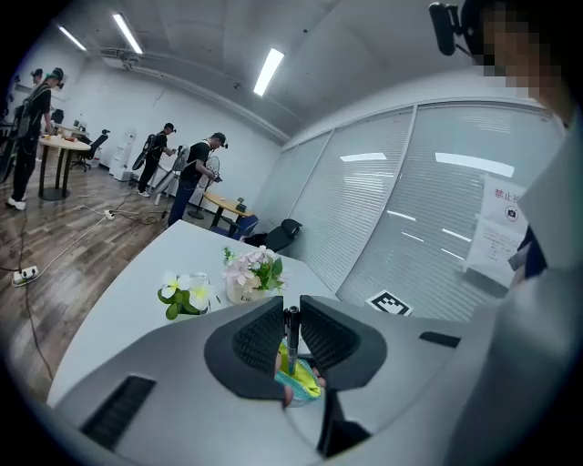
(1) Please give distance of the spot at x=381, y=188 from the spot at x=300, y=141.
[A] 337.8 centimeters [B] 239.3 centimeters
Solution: B
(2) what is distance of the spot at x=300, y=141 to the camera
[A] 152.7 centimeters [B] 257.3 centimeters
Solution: B
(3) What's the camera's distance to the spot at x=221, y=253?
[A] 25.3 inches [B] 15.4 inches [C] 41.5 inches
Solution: A
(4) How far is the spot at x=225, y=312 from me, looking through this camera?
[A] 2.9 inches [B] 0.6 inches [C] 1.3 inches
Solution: A
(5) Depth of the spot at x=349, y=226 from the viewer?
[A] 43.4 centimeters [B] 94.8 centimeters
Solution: B
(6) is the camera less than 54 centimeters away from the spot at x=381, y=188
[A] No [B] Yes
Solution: A
